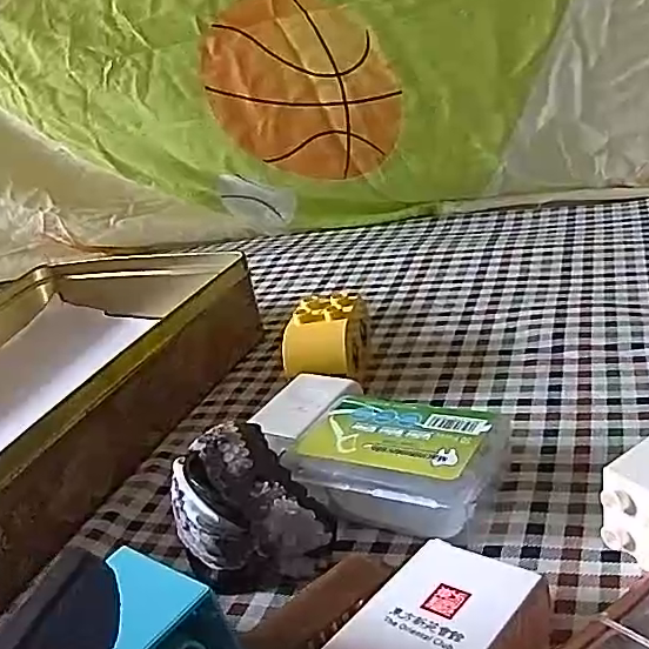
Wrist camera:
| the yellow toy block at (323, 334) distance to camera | 14 inches. |
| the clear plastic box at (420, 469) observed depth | 10 inches. |
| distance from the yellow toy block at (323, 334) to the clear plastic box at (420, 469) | 5 inches. |
